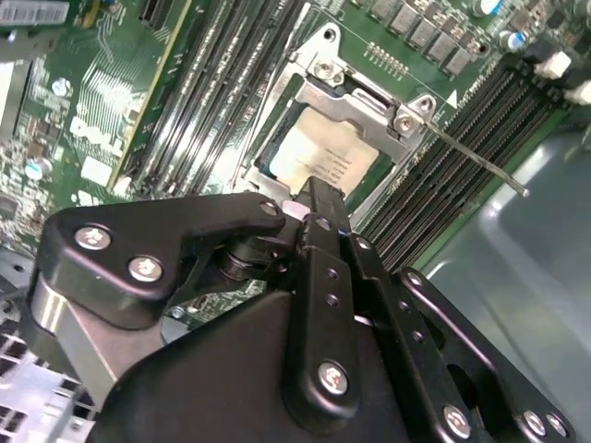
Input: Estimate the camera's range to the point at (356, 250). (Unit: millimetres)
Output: 120 millimetres
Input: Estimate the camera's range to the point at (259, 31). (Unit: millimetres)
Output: 158 millimetres
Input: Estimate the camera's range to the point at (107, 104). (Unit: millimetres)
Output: 173 millimetres
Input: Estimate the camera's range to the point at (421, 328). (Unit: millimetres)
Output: 90 millimetres
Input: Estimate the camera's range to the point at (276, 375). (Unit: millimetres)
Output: 66 millimetres
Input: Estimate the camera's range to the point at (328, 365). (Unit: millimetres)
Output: 64 millimetres
